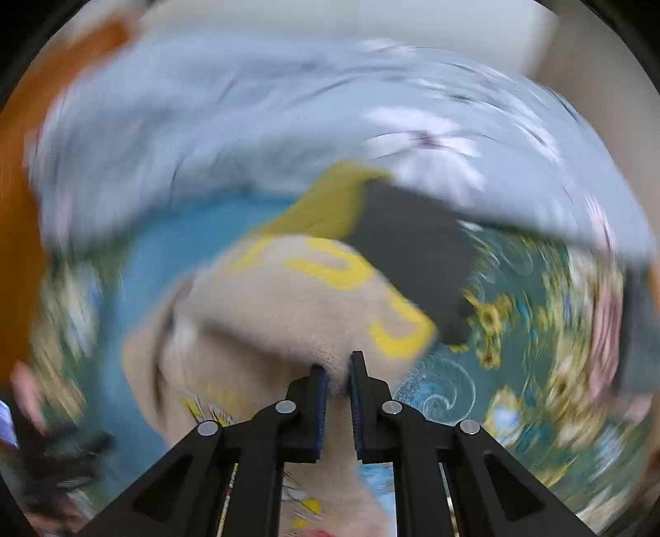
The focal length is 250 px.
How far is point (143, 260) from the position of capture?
354 millimetres

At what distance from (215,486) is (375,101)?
49.7 cm

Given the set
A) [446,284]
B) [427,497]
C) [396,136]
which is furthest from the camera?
[396,136]

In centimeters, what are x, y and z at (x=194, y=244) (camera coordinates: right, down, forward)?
(-22.1, -7.1, 35.5)

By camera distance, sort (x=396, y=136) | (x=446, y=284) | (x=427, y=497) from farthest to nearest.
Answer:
(x=396, y=136) > (x=446, y=284) > (x=427, y=497)

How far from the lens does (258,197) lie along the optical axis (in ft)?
1.19

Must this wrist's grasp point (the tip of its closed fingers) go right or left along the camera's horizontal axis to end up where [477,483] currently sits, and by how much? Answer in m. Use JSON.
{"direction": "right", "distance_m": 0.035}

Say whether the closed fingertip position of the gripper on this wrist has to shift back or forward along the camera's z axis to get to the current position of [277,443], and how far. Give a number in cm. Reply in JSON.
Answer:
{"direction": "back", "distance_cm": 6.6}

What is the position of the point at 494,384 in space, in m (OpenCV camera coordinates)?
(0.214, 0.127, 0.272)

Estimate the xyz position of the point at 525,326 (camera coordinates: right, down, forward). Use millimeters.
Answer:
(283, 54, 295)

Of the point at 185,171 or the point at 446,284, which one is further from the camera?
the point at 185,171

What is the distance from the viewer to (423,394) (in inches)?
10.87

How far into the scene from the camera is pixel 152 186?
32.0 centimetres

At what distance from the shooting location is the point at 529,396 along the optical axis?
10.18 inches

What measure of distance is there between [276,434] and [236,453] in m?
0.01

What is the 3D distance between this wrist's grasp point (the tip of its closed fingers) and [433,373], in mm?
208

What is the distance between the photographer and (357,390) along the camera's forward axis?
0.291 feet

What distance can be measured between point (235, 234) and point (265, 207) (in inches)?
2.43

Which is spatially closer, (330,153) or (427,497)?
(427,497)

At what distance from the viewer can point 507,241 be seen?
1.115 ft

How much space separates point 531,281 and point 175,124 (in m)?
0.71

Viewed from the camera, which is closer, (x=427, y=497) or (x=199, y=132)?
(x=427, y=497)

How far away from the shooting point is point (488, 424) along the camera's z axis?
254 millimetres

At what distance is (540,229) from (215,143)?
0.55 meters

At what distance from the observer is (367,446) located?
6.4 cm

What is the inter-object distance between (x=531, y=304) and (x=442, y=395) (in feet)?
0.67

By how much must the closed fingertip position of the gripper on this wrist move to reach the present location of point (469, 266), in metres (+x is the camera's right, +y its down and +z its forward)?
(0.131, -0.059, 0.095)
